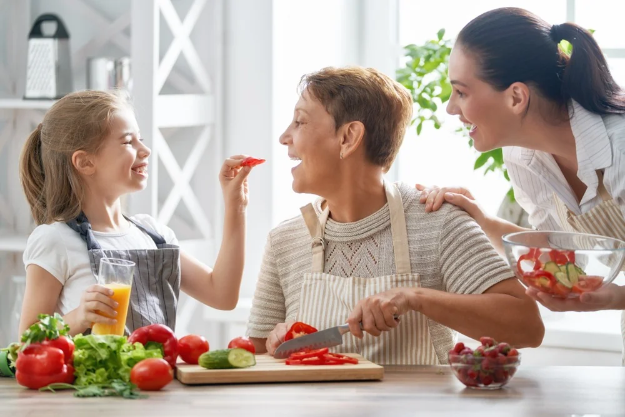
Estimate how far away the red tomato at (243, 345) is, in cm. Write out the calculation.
Edges: (228, 344), (255, 350)
Actual span ≈ 5.1 cm
Span in the image = √((255 − 228)² + (350 − 344)²) = 28 px
Focal length ≈ 1760 px
Distance = focal length × actual span / span in the image = 1760 × 5.1 / 28 = 320.6 cm
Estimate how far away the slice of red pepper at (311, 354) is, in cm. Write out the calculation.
Edges: (288, 357), (328, 349)
Actual span ≈ 7.2 cm
Span in the image = √((328 − 288)² + (357 − 349)²) = 41 px
Distance = focal length × actual span / span in the image = 1760 × 7.2 / 41 = 309.1 cm
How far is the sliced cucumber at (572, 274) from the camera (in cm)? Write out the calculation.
Edges: (570, 262), (577, 283)
Actual span ≈ 3.8 cm
Span in the image = √((577 − 570)² + (283 − 262)²) = 22 px
Distance = focal length × actual span / span in the image = 1760 × 3.8 / 22 = 304.0 cm
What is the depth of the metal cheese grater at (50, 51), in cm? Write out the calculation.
Edges: (54, 14), (48, 99)
Actual span ≈ 20.8 cm
Span in the image = √((54 − 48)² + (99 − 14)²) = 85 px
Distance = focal length × actual span / span in the image = 1760 × 20.8 / 85 = 430.7 cm
